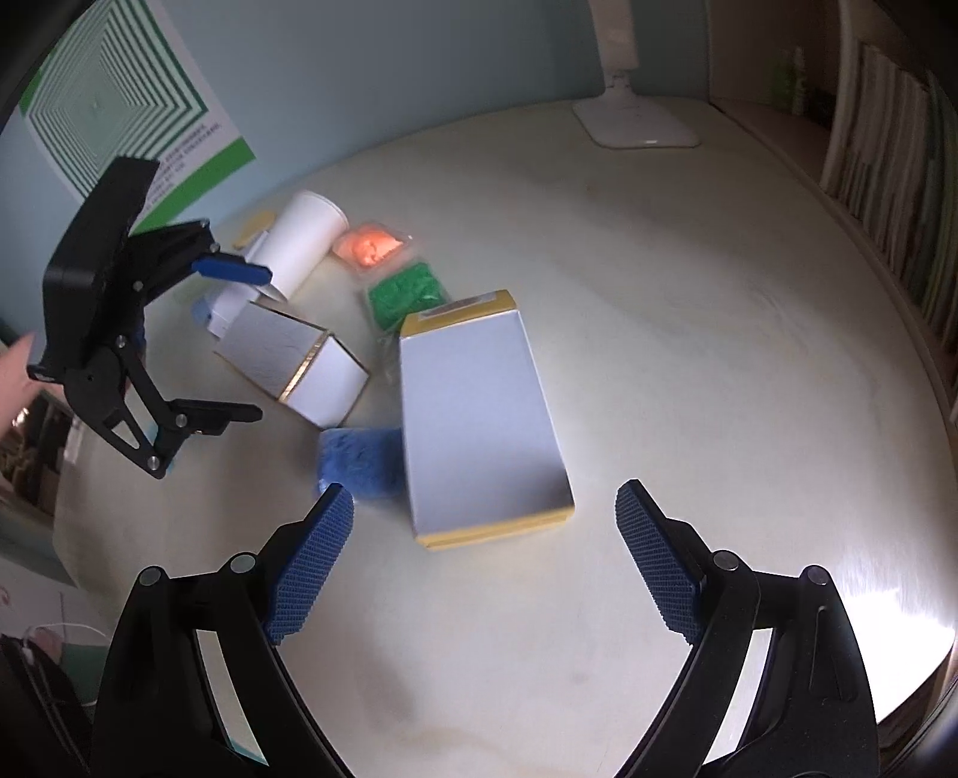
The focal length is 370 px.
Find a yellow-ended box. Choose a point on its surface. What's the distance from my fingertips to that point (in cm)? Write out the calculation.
Where the fingertips would meet: at (484, 492), depth ~ 12.9 cm
Yellow-ended box: at (479, 419), depth ~ 14.5 cm
Ahead = object depth - fingertip depth = 14.5 - 12.9 = 1.6 cm
Right of the fingertips ~ -0.2 cm
Down from the fingertips ~ -2.5 cm
Total distance = sqrt(ahead**2 + right**2 + down**2) = sqrt(1.6**2 + (-0.2)**2 + (-2.5)**2) = 3.0 cm
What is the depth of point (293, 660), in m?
0.147
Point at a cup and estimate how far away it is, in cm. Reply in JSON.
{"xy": [302, 245], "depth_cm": 26.2}
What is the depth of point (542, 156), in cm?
29.8
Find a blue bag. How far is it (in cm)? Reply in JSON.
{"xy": [359, 460], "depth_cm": 17.1}
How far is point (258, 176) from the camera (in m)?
0.454
